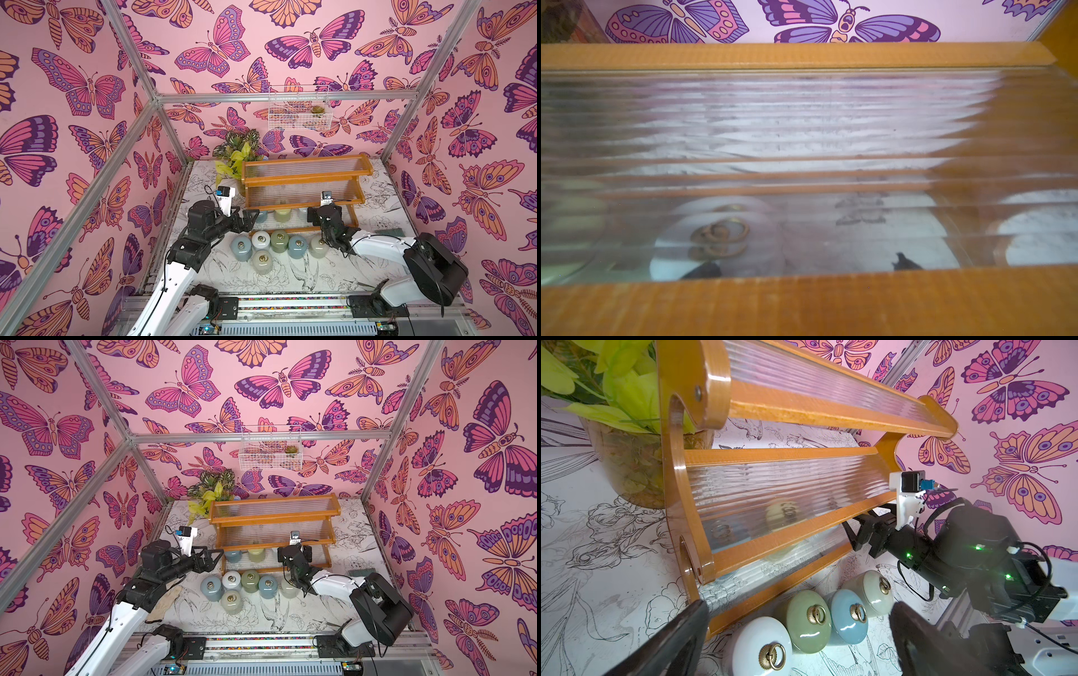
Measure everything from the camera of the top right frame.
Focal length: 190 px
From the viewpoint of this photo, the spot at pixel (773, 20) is 38.2 centimetres away.
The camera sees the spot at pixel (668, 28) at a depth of 39.7 centimetres.
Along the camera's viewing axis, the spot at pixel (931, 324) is 6.8 centimetres out.
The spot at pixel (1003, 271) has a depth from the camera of 7.8 centimetres.
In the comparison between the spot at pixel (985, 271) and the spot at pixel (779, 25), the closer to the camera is the spot at pixel (985, 271).
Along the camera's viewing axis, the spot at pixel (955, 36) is 39.4 centimetres out.
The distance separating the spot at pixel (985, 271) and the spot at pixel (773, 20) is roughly 45.9 centimetres.
